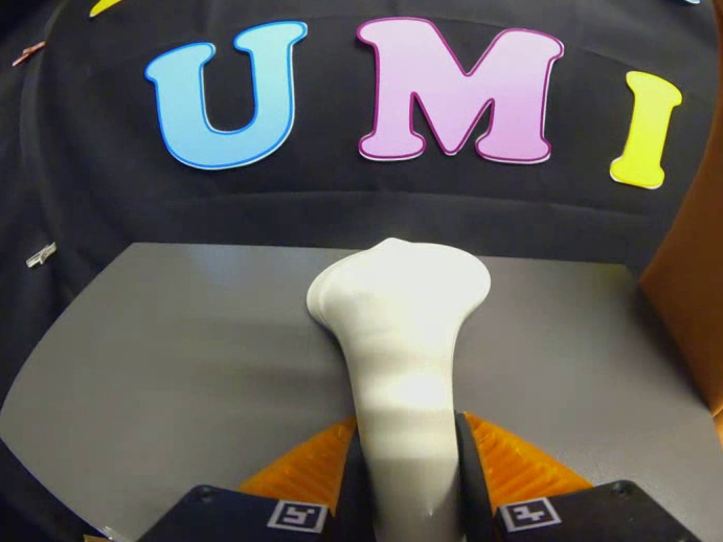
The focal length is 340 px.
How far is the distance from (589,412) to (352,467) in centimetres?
13.4

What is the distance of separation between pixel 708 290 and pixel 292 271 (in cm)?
30.3

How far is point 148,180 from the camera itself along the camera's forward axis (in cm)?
61.5

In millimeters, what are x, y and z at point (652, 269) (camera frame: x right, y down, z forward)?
(227, -3, 198)

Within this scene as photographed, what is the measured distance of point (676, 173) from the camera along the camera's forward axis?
48.8 cm

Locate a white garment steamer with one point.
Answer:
[404, 349]

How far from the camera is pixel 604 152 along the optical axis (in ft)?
1.643

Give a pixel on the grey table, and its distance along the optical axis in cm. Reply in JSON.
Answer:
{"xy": [178, 381], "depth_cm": 19.0}

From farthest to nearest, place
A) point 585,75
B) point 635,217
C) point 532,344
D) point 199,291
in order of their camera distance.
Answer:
1. point 635,217
2. point 585,75
3. point 199,291
4. point 532,344

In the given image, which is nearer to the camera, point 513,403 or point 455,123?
point 513,403

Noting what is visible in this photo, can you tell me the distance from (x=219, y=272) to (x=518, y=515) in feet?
0.937

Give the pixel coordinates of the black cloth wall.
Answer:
[52,182]

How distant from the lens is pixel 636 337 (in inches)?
6.92

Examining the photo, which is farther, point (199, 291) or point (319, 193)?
point (319, 193)

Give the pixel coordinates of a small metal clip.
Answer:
(41, 254)

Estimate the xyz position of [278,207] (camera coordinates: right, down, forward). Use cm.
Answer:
(-16.3, -14.0, 64.5)

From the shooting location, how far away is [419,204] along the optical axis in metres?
0.617

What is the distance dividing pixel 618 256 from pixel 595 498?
80.3cm

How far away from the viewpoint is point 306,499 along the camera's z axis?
0.253 ft

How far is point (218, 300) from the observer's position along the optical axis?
25.2cm

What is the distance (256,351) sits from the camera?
0.208m
